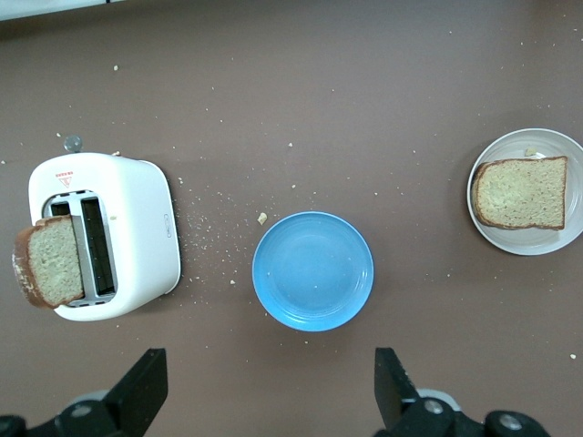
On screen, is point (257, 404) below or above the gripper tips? In the photo, point (257, 404) is below the gripper tips.
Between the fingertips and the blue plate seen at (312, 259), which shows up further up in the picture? The blue plate seen at (312, 259) is further up in the picture.
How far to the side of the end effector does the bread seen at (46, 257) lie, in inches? 11.0 inches left or so.
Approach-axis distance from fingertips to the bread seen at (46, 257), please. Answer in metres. Close to 0.244 metres.
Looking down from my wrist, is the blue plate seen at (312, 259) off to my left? nope
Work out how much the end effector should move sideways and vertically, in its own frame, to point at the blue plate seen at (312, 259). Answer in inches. Move the gripper 1.6 inches right and 1.5 inches down.
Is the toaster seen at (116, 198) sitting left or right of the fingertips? Left, no doubt.
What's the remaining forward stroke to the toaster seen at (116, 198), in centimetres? Still 29.1 centimetres.
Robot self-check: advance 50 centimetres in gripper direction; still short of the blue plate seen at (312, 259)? nope
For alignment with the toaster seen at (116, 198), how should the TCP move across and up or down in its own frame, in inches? The sideways and vertical offset from the gripper's axis to the toaster seen at (116, 198) is 8.6 inches left and 2.7 inches up.
